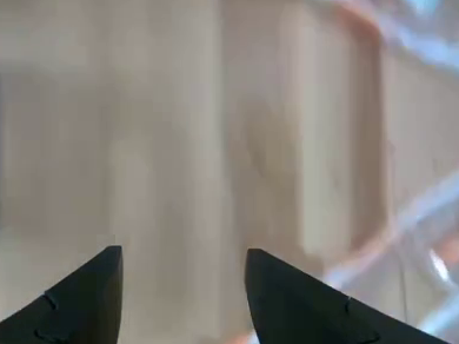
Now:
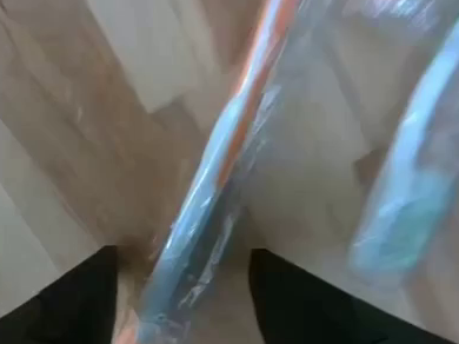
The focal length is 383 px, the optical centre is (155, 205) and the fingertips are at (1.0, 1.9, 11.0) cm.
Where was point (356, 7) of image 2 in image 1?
[421, 266]
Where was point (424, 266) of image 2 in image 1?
out of view
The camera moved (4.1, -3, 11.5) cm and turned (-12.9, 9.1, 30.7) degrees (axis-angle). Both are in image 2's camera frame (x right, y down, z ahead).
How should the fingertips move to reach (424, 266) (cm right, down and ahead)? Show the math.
Match in image 1: out of view, so can't triangulate
Estimated depth ≈ 11.8 cm
Right of the camera = (x - centre x) × depth / focal length = (424 - 155) × 11.8 / 383 = 8.3 cm
Down from the camera = (y - centre y) × depth / focal length = (266 - 205) × 11.8 / 383 = 1.9 cm
From the fingertips = (right, down, depth) - fingertips = (8.3, 1.9, 11.8) - (1.0, 1.9, 11.0) = (7.3, 0.0, 0.8) cm
Would closing now pinch that exact spot? no
